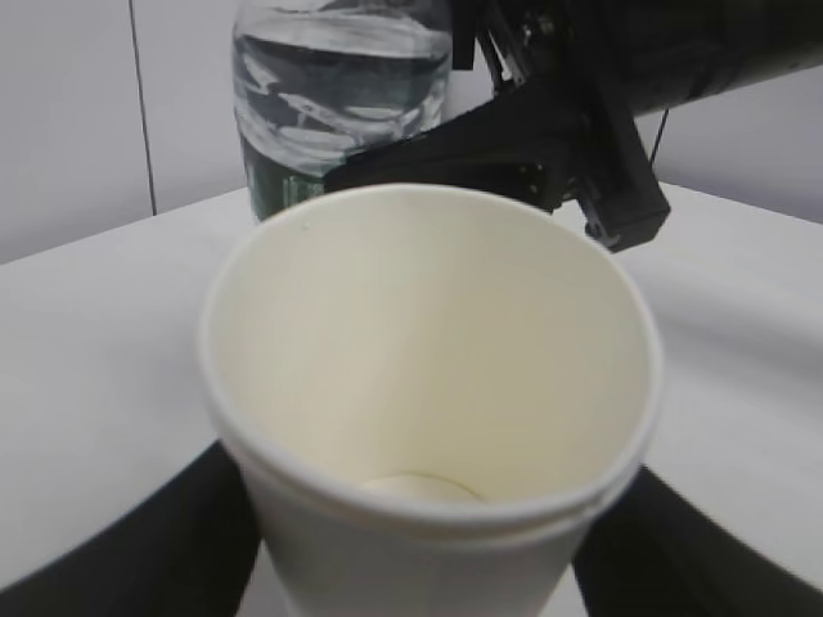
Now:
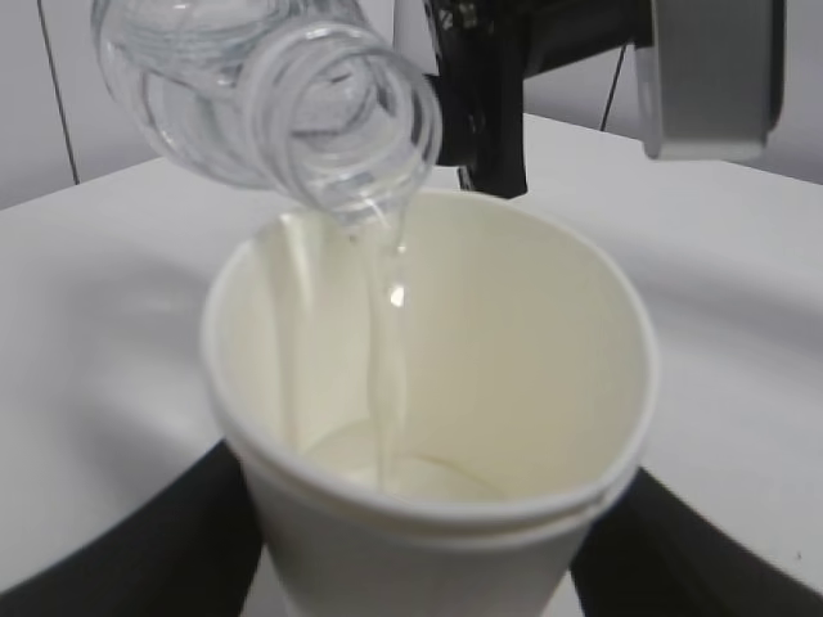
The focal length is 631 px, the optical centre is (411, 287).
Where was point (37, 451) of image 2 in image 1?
[137, 456]
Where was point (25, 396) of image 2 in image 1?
[122, 405]
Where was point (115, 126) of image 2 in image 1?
[191, 160]
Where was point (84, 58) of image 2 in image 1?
[169, 97]
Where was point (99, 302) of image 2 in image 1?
[183, 322]
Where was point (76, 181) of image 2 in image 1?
[154, 212]
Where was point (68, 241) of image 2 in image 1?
[152, 264]
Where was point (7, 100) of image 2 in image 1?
[100, 133]
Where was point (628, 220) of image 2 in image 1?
[676, 264]
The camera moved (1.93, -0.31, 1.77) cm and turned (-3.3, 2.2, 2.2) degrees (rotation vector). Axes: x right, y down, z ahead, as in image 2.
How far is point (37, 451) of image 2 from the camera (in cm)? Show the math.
Match in image 1: (137, 456)
Lens distortion: small
Without the rotation = (137, 456) rotated by (3.3, -2.2, -2.2) degrees = (118, 431)
Parallax in x = 118 - 37 = 81 px
Pixels from centre = 118 - 411 = -293 px
Depth = (focal length * move right - pixels from centre * move ahead) / parallax = (631 * 1.93 - (-293) * 1.77) / 81 = (1217.83 - (-518.61)) / 81 = 1736.44 / 81 = 21.4 cm
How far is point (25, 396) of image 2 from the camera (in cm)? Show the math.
Match in image 1: (122, 405)
Lens distortion: small
Without the rotation = (122, 405) rotated by (3.3, -2.2, -2.2) degrees = (99, 381)
Parallax in x = 99 - 25 = 74 px
Pixels from centre = 99 - 411 = -312 px
Depth = (focal length * move right - pixels from centre * move ahead) / parallax = (631 * 1.93 - (-312) * 1.77) / 74 = (1217.83 - (-552.24)) / 74 = 1770.07 / 74 = 23.9 cm
